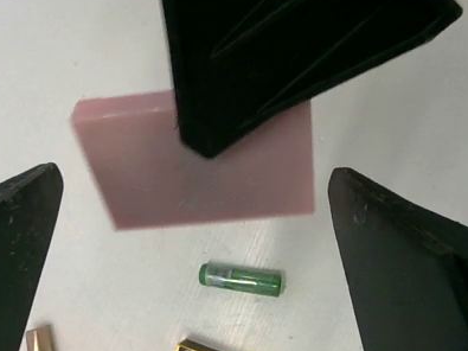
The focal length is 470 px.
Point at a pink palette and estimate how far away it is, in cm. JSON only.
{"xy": [154, 182], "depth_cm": 15.2}
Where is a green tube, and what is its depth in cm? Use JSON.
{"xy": [265, 282], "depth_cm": 37.6}
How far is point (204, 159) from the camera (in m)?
0.14
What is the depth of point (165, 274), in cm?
41.1
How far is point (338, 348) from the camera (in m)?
0.36
